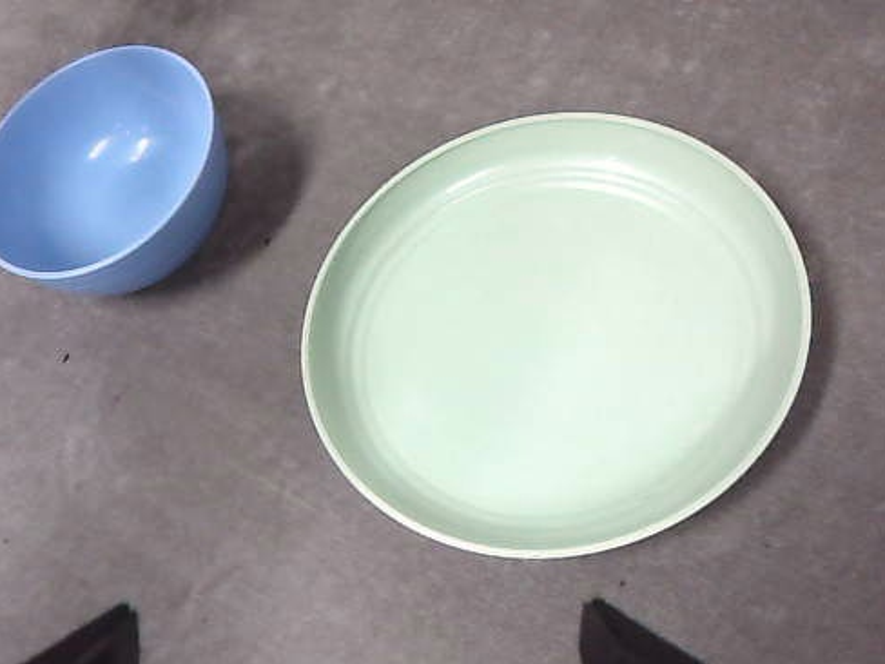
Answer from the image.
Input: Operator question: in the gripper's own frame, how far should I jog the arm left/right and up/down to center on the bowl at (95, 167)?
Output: Left by 0.148 metres / up by 0.044 metres.
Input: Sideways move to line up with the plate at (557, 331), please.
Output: Right by 0.086 metres.
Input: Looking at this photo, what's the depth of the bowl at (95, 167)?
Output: Roughly 0.459 metres.
